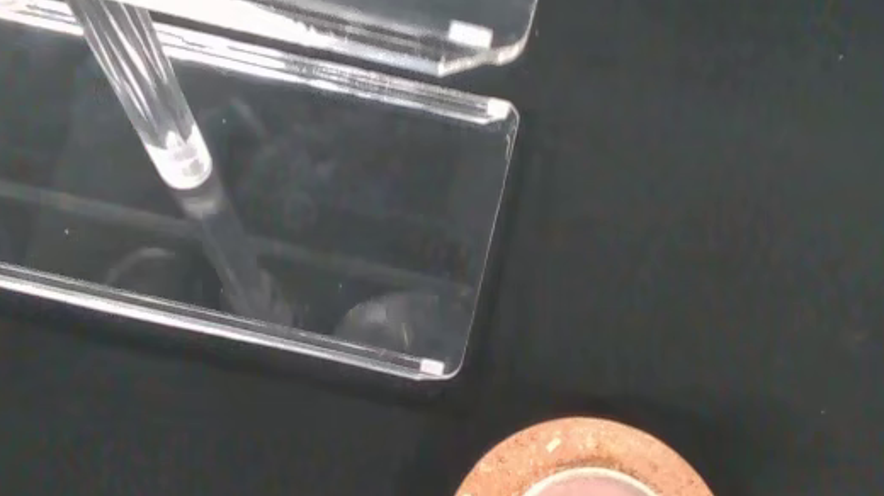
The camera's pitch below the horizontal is 70 degrees.
